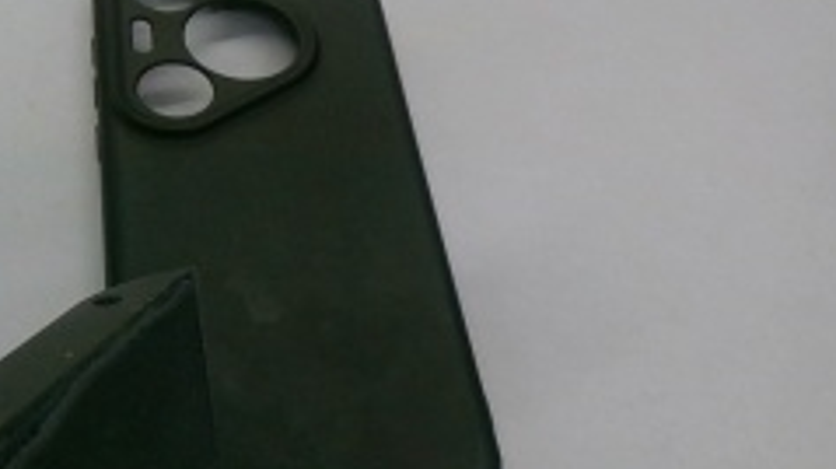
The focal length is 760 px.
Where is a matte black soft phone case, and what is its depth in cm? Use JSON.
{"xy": [264, 190], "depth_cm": 18.2}
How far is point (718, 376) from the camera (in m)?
0.207
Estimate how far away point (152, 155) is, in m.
0.178
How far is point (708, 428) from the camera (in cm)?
19.8
